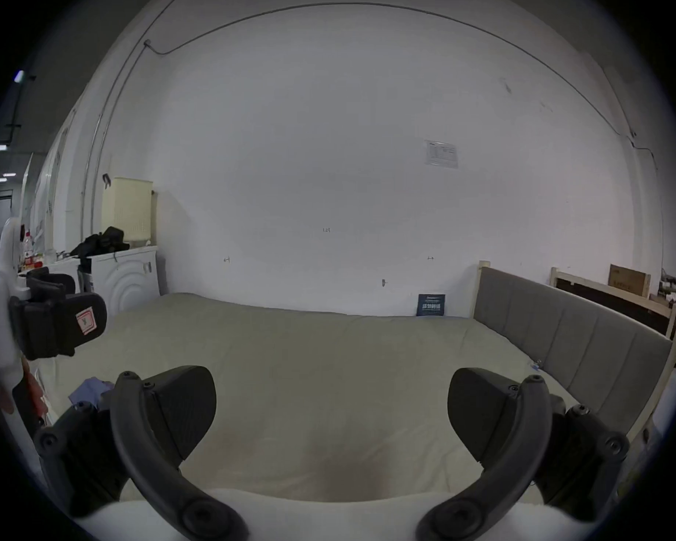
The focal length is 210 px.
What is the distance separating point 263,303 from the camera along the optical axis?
4.026 ft

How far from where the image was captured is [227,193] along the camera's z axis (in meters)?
1.139

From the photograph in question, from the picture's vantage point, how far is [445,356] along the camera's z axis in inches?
27.22

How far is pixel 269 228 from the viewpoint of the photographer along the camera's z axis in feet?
3.800

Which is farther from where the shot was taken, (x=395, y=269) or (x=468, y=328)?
(x=395, y=269)

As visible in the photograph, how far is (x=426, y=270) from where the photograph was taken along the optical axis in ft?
3.755

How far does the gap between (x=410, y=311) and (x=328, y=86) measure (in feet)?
4.938

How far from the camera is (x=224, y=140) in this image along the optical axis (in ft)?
3.552

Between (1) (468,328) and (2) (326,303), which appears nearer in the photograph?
(1) (468,328)

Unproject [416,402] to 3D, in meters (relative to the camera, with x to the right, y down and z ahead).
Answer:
(0.217, 0.364, 0.475)

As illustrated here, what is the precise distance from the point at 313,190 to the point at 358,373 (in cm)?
94.3

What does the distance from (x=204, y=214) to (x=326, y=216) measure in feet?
2.697

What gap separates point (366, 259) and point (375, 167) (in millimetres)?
525

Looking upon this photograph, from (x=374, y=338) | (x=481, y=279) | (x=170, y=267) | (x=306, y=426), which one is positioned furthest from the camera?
(x=170, y=267)

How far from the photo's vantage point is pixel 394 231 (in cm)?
112.1

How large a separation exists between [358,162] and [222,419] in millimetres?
1257

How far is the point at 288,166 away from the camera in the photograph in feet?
3.593

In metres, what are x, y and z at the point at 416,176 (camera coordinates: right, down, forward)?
(0.451, -0.531, 1.062)

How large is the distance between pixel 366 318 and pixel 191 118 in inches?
75.32

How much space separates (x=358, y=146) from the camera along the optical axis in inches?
41.49

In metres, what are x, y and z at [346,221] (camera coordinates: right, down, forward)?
(0.046, -0.272, 1.128)

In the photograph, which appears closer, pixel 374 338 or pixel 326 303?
pixel 374 338

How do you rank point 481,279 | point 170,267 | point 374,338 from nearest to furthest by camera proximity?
point 374,338
point 481,279
point 170,267
